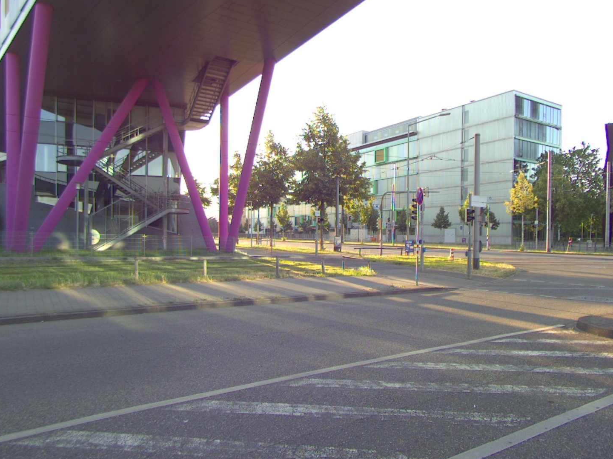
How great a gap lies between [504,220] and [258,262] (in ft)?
216

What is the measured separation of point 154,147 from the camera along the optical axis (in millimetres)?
35192

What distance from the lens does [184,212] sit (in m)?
38.2

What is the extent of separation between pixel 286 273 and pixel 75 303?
7721mm

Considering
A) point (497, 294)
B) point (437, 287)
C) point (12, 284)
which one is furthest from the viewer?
point (437, 287)

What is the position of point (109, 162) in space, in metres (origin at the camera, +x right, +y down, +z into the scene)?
(-16.13, -5.24, 34.10)

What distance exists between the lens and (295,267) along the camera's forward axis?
1858 cm

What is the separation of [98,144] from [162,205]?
21.2ft

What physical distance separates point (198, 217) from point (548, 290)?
24694 millimetres

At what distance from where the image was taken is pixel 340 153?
3866cm

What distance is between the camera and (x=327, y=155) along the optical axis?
130ft

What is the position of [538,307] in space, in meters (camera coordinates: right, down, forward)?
(5.27, 1.71, 9.60)

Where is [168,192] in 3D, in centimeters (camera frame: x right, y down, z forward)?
(-1037, -265, 3129)

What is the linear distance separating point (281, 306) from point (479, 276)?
11.5 meters

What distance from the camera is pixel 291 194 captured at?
48.5 m

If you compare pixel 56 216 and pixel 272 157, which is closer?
pixel 56 216

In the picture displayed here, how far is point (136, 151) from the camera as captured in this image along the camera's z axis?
3663 cm

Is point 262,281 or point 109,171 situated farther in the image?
point 109,171

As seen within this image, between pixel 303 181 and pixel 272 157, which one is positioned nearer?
pixel 303 181

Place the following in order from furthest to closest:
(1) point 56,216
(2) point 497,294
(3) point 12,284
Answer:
(1) point 56,216
(2) point 497,294
(3) point 12,284

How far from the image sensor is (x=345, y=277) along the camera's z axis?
48.1 ft

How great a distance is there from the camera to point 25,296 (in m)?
9.26

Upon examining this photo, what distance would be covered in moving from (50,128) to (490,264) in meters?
32.8
